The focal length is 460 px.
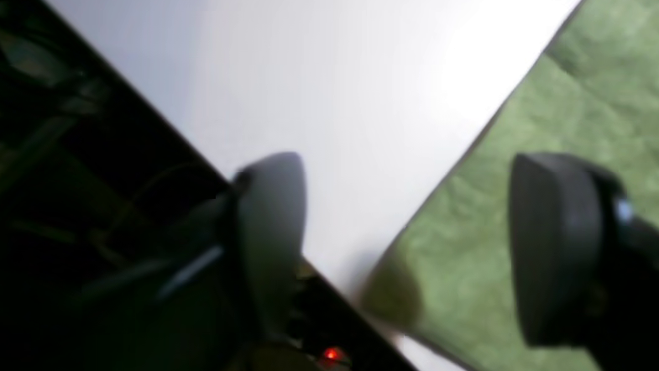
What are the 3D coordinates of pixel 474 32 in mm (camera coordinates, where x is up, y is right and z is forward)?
(54, 51, 158)

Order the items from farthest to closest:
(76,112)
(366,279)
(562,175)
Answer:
(76,112)
(366,279)
(562,175)

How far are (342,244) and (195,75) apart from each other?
2.73 inches

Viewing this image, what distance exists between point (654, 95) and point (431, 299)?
4.61 inches

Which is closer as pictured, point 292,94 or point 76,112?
point 292,94

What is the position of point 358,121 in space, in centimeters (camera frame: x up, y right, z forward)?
(2.1, 1.0, 15.3)

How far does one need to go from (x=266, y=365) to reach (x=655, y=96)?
2.746ft

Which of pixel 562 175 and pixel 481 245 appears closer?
pixel 562 175

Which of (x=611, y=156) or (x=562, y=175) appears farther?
(x=611, y=156)

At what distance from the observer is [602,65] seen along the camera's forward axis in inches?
6.25

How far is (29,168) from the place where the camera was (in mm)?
871

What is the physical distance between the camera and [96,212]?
2.821 ft

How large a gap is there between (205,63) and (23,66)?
93.2cm

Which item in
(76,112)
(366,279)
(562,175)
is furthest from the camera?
(76,112)

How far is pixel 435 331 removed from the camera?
0.481ft

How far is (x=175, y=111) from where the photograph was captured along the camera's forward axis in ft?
0.496

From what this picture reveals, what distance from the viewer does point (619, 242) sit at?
6.7 cm

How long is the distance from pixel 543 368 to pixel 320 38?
13.5 centimetres

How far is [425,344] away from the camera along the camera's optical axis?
148 millimetres

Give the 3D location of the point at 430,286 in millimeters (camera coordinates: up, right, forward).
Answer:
(-34, 34, 149)

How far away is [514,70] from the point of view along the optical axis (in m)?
0.157

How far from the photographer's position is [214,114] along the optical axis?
151 mm
